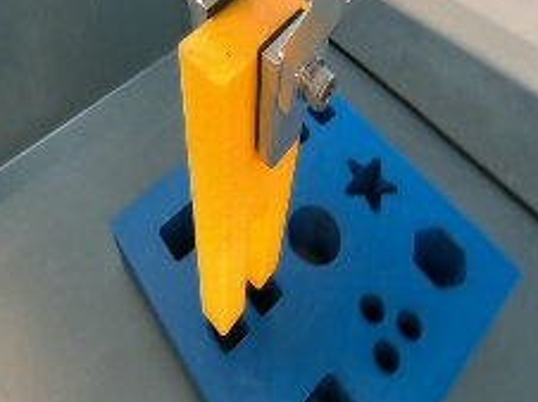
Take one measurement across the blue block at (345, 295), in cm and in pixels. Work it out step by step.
Actual span ≈ 23.5 cm
Edges: (194, 381), (469, 225)
Span in the image = √((469 − 194)² + (381 − 225)²) = 316 px
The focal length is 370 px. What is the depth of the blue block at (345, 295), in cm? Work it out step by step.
Distance from the camera = focal length × actual span ÷ span in the image = 370 × 23.5 ÷ 316 = 27.5 cm
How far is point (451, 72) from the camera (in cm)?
39.2
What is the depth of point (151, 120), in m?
0.41
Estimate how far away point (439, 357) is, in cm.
25.1
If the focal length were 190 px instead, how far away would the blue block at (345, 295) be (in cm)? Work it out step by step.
Distance from the camera = focal length × actual span ÷ span in the image = 190 × 23.5 ÷ 316 = 14.1 cm
